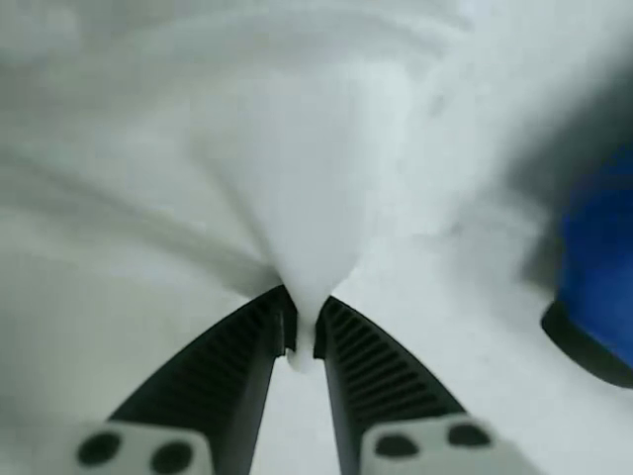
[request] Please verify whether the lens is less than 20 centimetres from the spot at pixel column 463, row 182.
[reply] yes
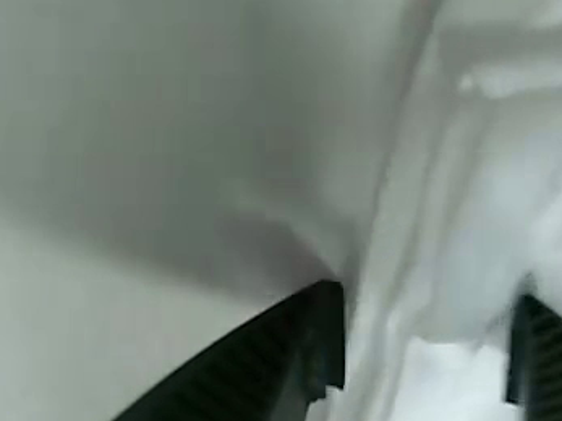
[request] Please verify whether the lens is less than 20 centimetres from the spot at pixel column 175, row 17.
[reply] yes
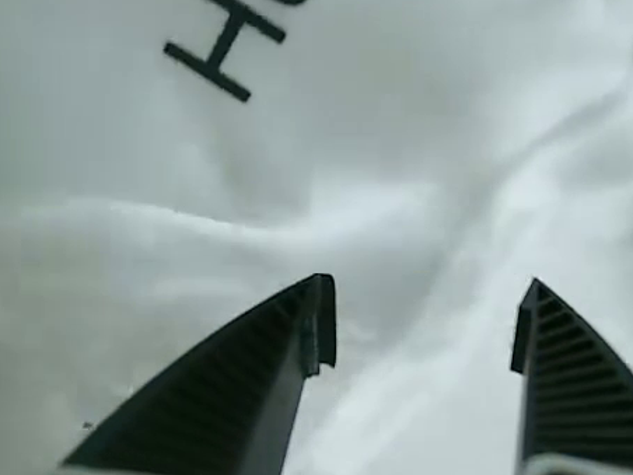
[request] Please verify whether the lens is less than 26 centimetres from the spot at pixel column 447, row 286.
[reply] yes
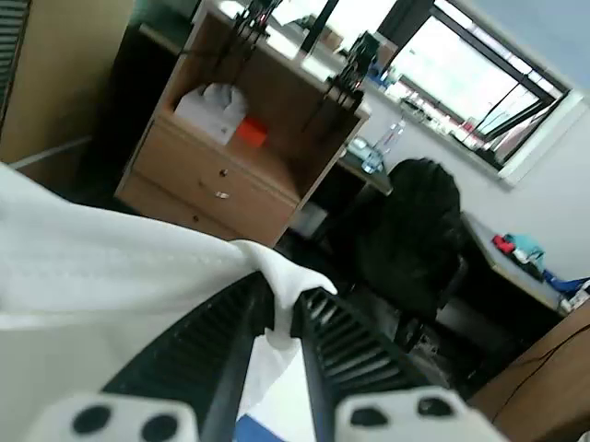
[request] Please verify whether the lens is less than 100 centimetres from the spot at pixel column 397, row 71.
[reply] no
